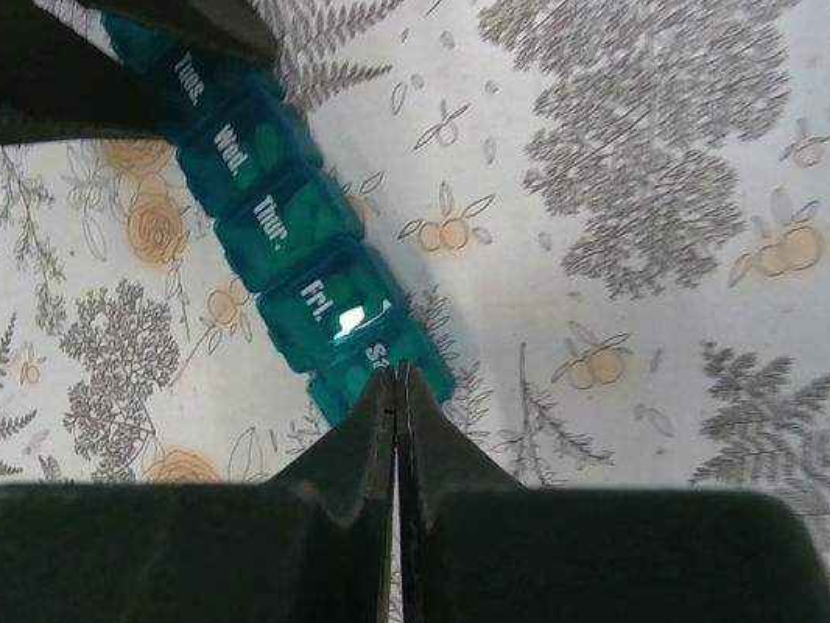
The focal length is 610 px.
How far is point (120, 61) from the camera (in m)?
0.208
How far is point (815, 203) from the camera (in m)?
0.160
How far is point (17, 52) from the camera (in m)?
0.170
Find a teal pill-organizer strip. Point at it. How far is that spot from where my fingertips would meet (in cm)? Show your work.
Where the fingertips would meet: pixel (398, 380), depth ≈ 14.9 cm
Teal pill-organizer strip: pixel (332, 302), depth ≈ 18.3 cm
Forward = object depth − fingertip depth = 18.3 − 14.9 = 3.4 cm
Right of the fingertips ≈ -2.0 cm
Down from the fingertips ≈ -1.9 cm
Distance = √(forward² + right² + down²) = √(3.4² + (-2.0)² + (-1.9)²) = 4.4 cm
